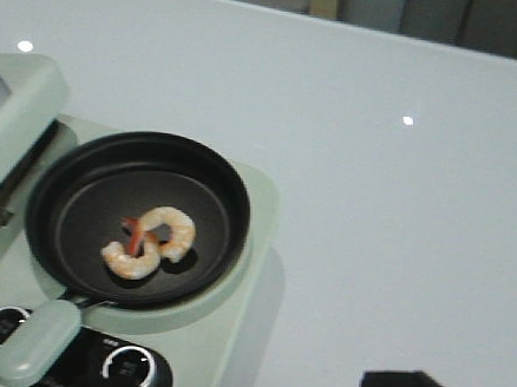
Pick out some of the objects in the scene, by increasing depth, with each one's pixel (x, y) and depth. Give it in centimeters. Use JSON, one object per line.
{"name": "cooked shrimp", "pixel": [115, 255], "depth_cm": 41.8}
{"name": "cooked shrimp", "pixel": [182, 227], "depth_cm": 42.3}
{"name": "black frying pan", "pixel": [78, 205], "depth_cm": 45.8}

